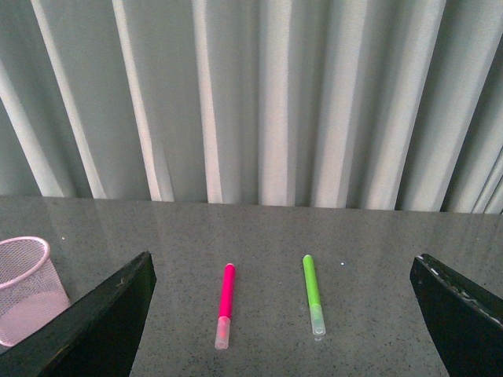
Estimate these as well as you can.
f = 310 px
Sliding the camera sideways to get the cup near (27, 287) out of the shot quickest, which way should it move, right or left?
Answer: right
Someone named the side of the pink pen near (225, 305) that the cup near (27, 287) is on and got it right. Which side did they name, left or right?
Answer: left
